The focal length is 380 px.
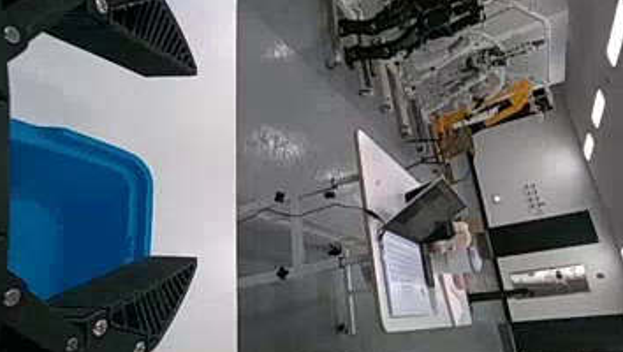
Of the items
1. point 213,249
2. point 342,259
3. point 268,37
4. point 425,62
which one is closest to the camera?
point 213,249

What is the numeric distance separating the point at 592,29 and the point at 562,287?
17.316ft

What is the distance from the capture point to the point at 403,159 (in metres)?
4.261

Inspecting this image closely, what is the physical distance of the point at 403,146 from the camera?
4.388 meters

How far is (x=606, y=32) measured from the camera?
15.921 feet

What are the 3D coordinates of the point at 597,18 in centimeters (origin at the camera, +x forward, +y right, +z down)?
(497.0, 394.4, -217.4)

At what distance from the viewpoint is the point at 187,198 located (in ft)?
1.469

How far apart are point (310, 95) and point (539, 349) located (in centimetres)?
848.2

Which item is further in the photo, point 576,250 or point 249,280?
point 576,250

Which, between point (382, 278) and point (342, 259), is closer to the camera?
point (382, 278)

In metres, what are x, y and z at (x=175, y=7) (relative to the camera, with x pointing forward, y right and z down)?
(0.505, -0.180, -0.223)

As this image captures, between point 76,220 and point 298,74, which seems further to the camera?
point 298,74

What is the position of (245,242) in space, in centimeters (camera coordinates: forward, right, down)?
(167.2, -28.2, 28.3)

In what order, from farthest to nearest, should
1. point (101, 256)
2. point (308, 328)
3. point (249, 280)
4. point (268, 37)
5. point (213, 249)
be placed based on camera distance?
point (268, 37) → point (308, 328) → point (249, 280) → point (213, 249) → point (101, 256)

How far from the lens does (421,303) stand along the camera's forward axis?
124.6cm

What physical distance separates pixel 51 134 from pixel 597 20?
6642 mm

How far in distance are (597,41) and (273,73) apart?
549.7cm

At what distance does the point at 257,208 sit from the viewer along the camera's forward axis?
143.7cm

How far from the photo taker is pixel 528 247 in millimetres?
8000

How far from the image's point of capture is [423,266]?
4.443 ft

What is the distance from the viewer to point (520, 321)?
823.6 centimetres

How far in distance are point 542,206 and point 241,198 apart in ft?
25.404

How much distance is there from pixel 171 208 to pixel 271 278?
93.0cm
